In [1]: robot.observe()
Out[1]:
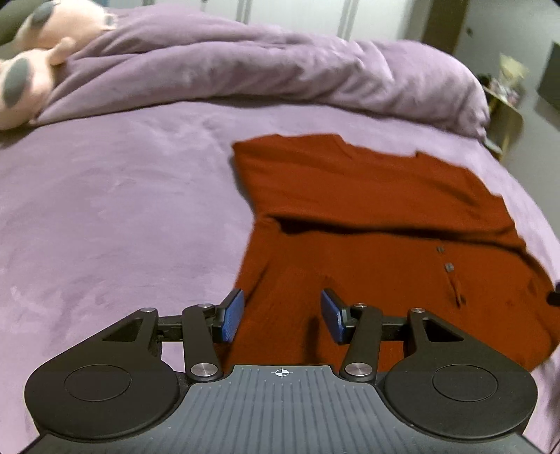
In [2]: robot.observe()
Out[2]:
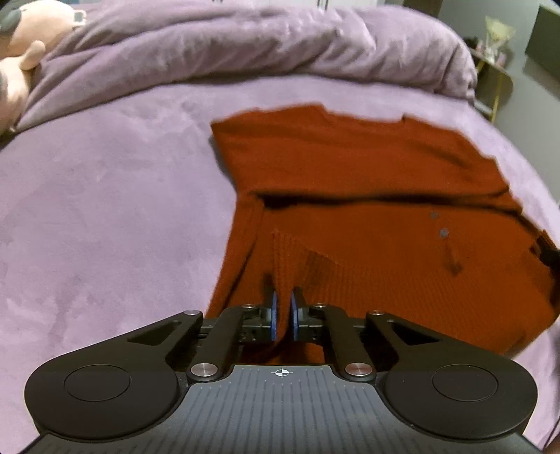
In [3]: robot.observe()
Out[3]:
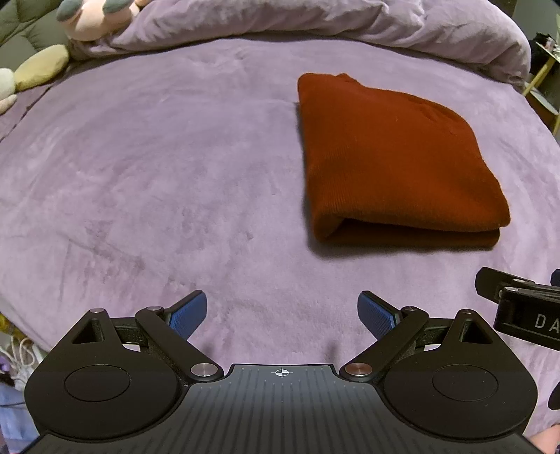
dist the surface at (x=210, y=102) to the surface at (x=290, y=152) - 0.184 metres
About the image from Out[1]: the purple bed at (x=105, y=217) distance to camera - 0.244 metres
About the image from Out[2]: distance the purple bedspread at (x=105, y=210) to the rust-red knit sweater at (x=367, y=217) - 0.278 metres
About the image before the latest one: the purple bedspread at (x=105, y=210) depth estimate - 0.238 metres
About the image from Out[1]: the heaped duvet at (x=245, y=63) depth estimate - 0.459 metres
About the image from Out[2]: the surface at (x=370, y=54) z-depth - 0.496 metres
